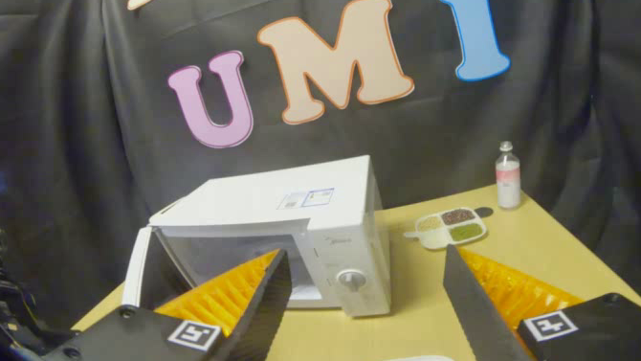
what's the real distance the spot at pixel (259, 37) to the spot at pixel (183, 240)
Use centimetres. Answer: Estimated: 62.3 cm.
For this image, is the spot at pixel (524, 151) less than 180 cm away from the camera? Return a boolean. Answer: True
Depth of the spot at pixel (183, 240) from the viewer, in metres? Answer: Looks like 0.614 m.
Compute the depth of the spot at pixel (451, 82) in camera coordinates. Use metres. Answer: Estimated at 0.715 m.
